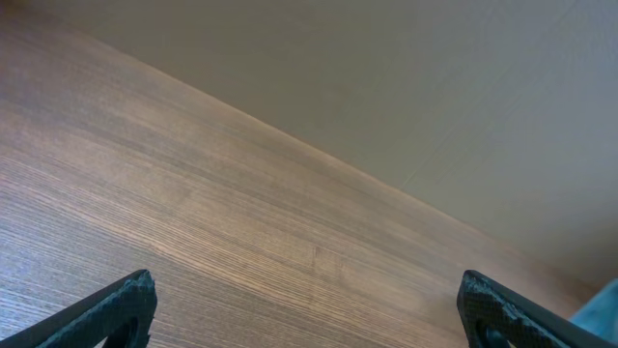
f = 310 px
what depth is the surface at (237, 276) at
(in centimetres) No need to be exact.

30 cm.

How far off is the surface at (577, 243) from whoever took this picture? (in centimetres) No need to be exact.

69 cm.

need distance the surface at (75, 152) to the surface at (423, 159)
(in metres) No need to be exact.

0.55 m.

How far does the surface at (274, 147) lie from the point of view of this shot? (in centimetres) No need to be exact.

55 cm.

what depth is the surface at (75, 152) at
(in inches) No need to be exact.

13 in.

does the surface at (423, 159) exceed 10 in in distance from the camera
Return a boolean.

True

